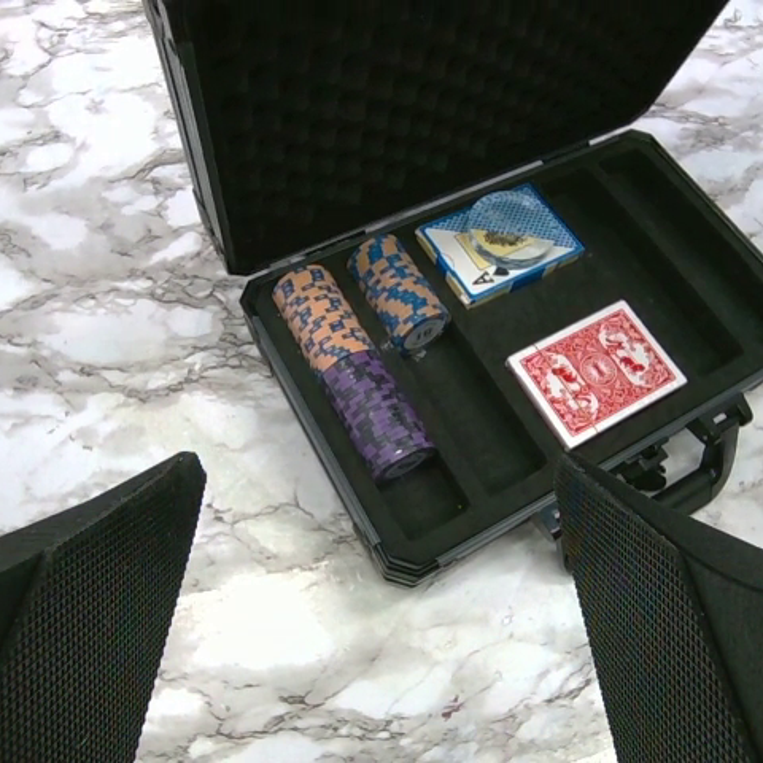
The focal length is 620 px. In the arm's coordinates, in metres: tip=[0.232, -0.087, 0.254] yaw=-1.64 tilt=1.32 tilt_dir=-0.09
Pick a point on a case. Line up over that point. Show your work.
Case: at (339, 126)
Spot straight below the gripper: (359, 596)
Offset right in the image ~ -0.020 m
Offset up in the image ~ 0.214 m
Image right, in the arm's axes = (cos(yaw), sin(yaw)) = (cos(-1.64), sin(-1.64)) = (-0.069, -0.998)
Image up, in the arm's axes = (-sin(yaw), cos(yaw)) = (0.998, -0.069)
Move = offset right * image right + offset up * image up = -0.020 * (-0.069, -0.998) + 0.214 * (0.998, -0.069) = (0.215, 0.005) m
Target = tip + move = (0.232, -0.087) + (0.215, 0.005) = (0.447, -0.082) m
Length of the move = sqrt(0.215**2 + 0.005**2) = 0.215 m
Lined up already (within 0.02 m)? 0.215 >= 0.02, so no
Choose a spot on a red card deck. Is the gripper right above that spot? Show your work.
Red card deck: at (600, 369)
Spot straight below the gripper: (359, 596)
Offset right in the image ~ 0.139 m
Offset up in the image ~ 0.123 m
Image right, in the arm's axes = (cos(yaw), sin(yaw)) = (cos(-1.64), sin(-1.64)) = (-0.069, -0.998)
Image up, in the arm's axes = (-sin(yaw), cos(yaw)) = (0.998, -0.069)
Move = offset right * image right + offset up * image up = 0.139 * (-0.069, -0.998) + 0.123 * (0.998, -0.069) = (0.113, -0.147) m
Target = tip + move = (0.232, -0.087) + (0.113, -0.147) = (0.345, -0.234) m
Length of the move = sqrt(0.113**2 + (-0.147)**2) = 0.185 m
Lined up (within 0.02 m)? 0.185 >= 0.02, so no
